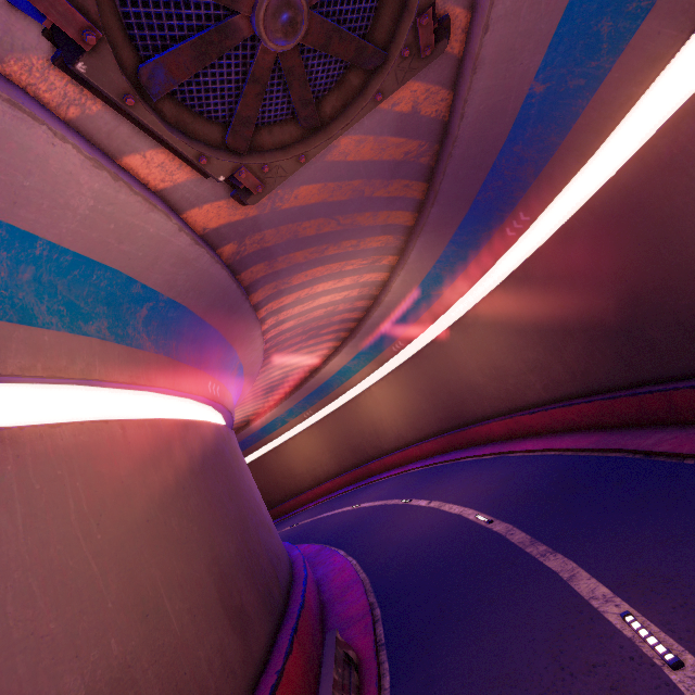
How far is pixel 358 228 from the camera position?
47.1 ft

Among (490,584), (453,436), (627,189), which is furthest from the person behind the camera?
(453,436)

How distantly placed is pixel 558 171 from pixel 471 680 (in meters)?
13.3

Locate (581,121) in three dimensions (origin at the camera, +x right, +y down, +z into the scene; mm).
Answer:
(6271, -6068, 9312)

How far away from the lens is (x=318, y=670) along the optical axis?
29.7 feet

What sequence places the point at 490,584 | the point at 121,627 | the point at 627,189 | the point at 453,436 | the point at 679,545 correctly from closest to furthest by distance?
the point at 121,627, the point at 679,545, the point at 490,584, the point at 627,189, the point at 453,436

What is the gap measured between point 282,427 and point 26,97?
3856 centimetres

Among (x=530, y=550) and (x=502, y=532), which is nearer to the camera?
(x=530, y=550)

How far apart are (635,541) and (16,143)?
1348 cm

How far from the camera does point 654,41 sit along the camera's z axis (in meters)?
7.14

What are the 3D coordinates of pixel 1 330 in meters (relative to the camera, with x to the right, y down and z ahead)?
(-5.60, -0.27, 5.62)

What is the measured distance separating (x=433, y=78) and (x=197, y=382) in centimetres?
1112

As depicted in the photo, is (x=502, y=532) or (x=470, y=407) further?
(x=470, y=407)

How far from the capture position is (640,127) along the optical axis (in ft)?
29.4

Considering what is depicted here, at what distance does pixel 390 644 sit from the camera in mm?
8766

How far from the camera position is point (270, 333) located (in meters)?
19.5

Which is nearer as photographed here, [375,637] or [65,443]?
[65,443]

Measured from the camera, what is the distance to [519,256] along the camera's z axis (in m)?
15.5

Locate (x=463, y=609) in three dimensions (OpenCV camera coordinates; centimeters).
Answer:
(285, 646, 855)

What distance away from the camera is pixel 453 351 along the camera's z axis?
22.8 m

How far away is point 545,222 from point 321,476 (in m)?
34.2

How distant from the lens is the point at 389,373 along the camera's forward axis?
2973cm

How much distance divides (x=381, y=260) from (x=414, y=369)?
11.7 metres
